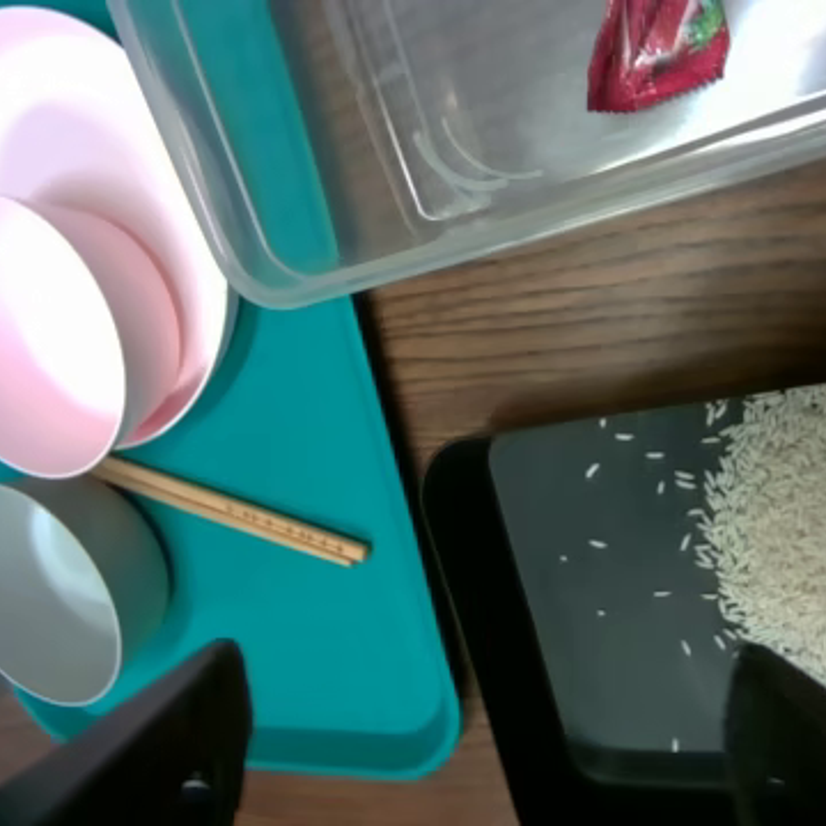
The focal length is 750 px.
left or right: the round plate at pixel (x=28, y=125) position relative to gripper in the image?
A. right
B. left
B
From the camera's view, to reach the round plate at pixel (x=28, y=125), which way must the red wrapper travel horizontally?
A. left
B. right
A
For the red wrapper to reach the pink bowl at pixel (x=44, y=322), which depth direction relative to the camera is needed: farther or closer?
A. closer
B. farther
B
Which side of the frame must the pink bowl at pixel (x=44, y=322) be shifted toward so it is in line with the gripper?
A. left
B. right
B
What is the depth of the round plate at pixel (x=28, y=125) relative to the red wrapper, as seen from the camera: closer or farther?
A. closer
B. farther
B
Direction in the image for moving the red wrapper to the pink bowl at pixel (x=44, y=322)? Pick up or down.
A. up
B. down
B
